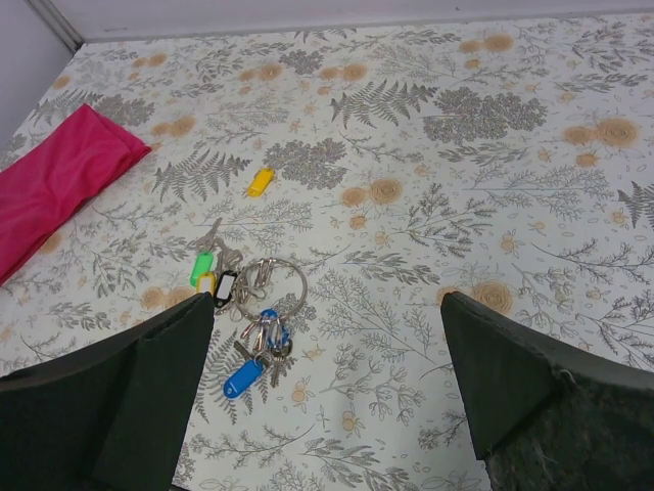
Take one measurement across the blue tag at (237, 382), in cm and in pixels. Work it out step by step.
Actual size ≈ 4.8 cm
Edge pixels: (225, 395), (259, 362)
Size in pixels = √((259 − 225)² + (395 − 362)²) = 47 px
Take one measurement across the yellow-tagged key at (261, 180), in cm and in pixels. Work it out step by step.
Actual size ≈ 4.7 cm
Edge pixels: (250, 196), (270, 168)
Size in pixels = √((270 − 250)² + (196 − 168)²) = 34 px
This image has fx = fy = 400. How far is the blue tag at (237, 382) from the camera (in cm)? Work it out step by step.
Depth = focal length × actual size / size in pixels = 400 × 4.8 / 47 = 40.9 cm
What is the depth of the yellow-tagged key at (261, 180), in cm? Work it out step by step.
Depth = focal length × actual size / size in pixels = 400 × 4.7 / 34 = 55.3 cm
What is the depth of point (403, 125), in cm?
54.9
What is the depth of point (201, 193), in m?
0.569
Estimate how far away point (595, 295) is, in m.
0.390
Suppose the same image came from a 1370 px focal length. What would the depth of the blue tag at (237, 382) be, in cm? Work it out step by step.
Depth = focal length × actual size / size in pixels = 1370 × 4.8 / 47 = 139.9 cm
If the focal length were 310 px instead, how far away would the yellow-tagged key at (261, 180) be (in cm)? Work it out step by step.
Depth = focal length × actual size / size in pixels = 310 × 4.7 / 34 = 42.9 cm
